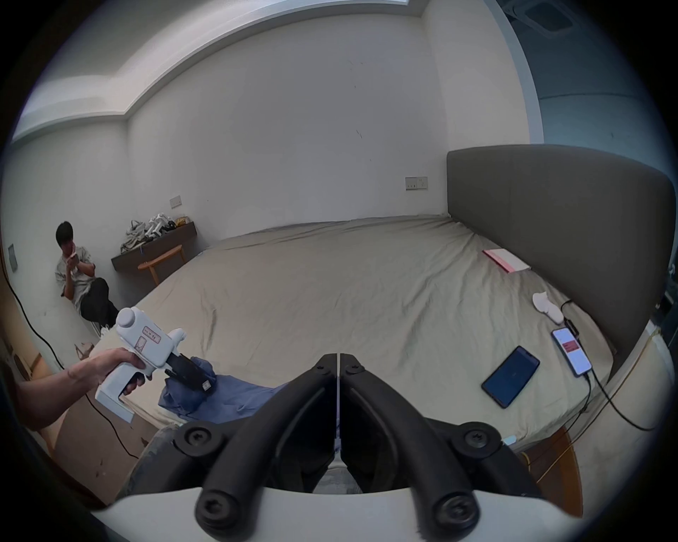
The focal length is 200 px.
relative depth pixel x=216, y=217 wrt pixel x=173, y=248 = 0.3 meters
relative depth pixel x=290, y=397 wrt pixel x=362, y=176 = -1.3 meters
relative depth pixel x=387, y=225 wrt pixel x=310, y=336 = 0.8 meters
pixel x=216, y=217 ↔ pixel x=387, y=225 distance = 1.4 meters
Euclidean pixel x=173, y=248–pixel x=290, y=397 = 1.8 meters
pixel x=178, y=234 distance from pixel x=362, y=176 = 1.6 meters
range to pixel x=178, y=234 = 1.4 meters
